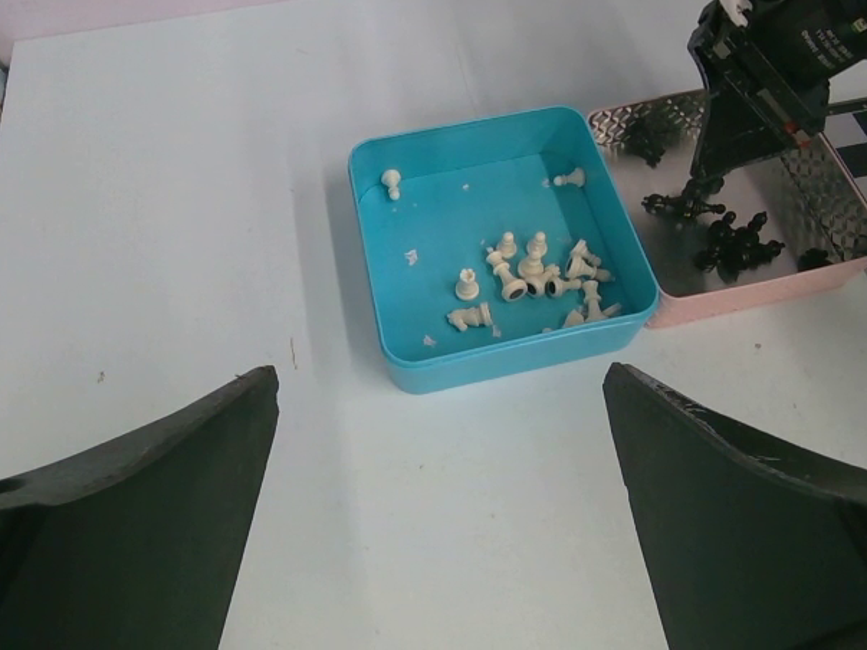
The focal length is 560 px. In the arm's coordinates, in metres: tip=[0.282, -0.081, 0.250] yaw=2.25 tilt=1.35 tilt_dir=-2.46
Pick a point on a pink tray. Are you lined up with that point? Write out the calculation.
Pink tray: at (761, 294)
Going straight down, the gripper lands at: (456, 503)
Error right in the picture ≈ 0.215 m
Error up in the picture ≈ 0.133 m
Picture right, in the arm's axes = (cos(yaw), sin(yaw)) = (cos(2.25), sin(2.25)) = (-0.628, 0.778)
Picture up, in the arm's axes = (-sin(yaw), cos(yaw)) = (-0.778, -0.628)
Move = error right × picture right + error up × picture up = 0.215 × (-0.628, 0.778) + 0.133 × (-0.778, -0.628) = (-0.238, 0.084) m
Target = tip + move = (0.282, -0.081) + (-0.238, 0.084) = (0.044, 0.003) m
Length of the move = √((-0.238)² + 0.084²) = 0.252 m
Lined up (within 0.02 m)? 0.252 ≥ 0.02, so no
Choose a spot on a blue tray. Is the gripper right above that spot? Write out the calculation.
Blue tray: at (501, 370)
Going straight down, the gripper lands at: (456, 503)
Error right in the picture ≈ 0.032 m
Error up in the picture ≈ 0.085 m
Picture right, in the arm's axes = (cos(yaw), sin(yaw)) = (cos(2.25), sin(2.25)) = (-0.628, 0.778)
Picture up, in the arm's axes = (-sin(yaw), cos(yaw)) = (-0.778, -0.628)
Move = error right × picture right + error up × picture up = 0.032 × (-0.628, 0.778) + 0.085 × (-0.778, -0.628) = (-0.086, -0.028) m
Target = tip + move = (0.282, -0.081) + (-0.086, -0.028) = (0.196, -0.109) m
Length of the move = √((-0.086)² + (-0.028)²) = 0.090 m
Lined up (within 0.02 m)? 0.090 ≥ 0.02, so no
